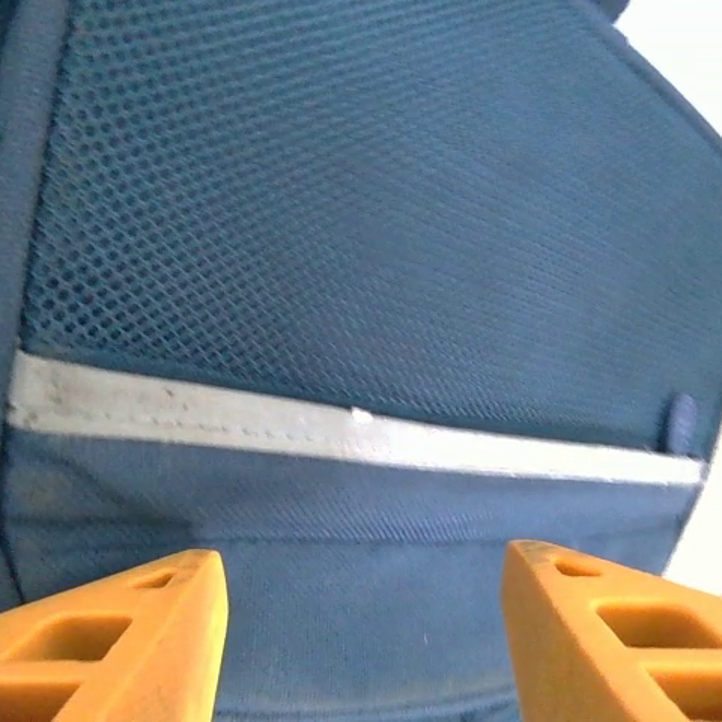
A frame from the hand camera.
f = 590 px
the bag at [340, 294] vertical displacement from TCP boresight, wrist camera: up by 3.7 cm
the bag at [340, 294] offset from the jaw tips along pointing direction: 2.9 cm
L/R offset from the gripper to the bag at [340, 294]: left by 0.3 cm
